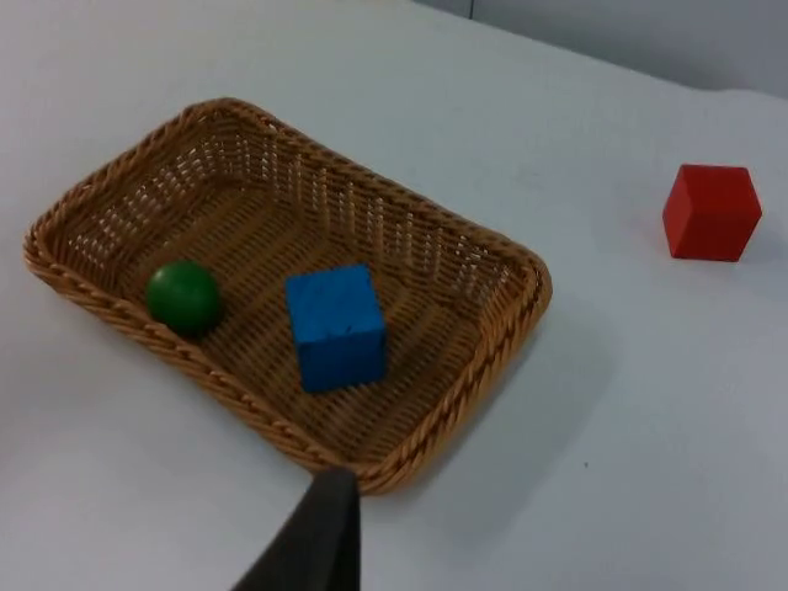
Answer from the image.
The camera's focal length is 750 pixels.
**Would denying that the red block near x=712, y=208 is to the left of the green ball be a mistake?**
no

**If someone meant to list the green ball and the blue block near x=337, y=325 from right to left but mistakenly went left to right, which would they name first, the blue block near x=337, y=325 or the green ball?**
the green ball

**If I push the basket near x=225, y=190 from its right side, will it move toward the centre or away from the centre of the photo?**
away from the centre

